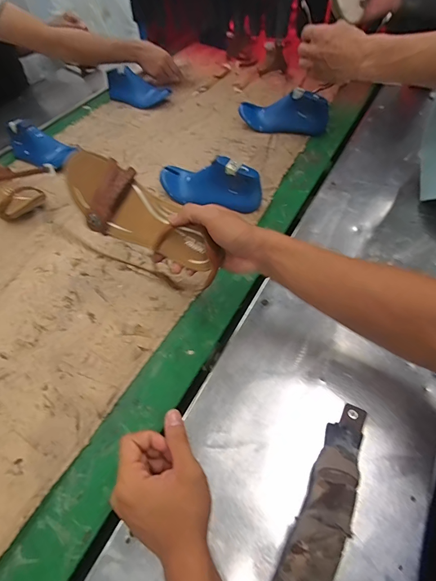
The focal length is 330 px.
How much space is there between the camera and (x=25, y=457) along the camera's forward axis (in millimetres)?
418

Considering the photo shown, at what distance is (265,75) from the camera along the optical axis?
1082mm

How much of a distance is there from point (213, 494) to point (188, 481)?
0.260 feet

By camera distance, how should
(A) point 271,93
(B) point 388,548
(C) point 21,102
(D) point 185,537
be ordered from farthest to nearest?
1. (C) point 21,102
2. (A) point 271,93
3. (B) point 388,548
4. (D) point 185,537

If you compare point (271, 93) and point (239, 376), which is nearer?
point (239, 376)

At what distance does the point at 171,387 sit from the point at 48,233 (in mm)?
424

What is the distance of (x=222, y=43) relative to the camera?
1241 mm

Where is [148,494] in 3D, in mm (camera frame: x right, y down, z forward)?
(-65, 193, 315)

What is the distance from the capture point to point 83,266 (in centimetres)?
61.5

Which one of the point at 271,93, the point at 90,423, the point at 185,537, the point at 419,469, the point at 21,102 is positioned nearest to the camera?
the point at 185,537

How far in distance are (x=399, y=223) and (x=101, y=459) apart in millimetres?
633

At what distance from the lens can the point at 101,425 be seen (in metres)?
0.439

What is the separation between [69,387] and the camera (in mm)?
471

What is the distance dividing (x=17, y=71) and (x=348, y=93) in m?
1.103

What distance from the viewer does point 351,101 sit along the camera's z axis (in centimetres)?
93.7

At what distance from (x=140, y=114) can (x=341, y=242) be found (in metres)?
0.735

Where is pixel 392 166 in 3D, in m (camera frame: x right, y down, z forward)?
(0.401, -0.284, 0.767)

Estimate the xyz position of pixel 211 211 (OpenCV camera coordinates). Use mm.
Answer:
(-8, -94, 400)

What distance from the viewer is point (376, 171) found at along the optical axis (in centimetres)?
76.2

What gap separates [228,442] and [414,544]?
0.218 metres

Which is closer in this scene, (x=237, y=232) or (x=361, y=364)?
(x=237, y=232)

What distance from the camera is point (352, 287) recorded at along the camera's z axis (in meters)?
0.378
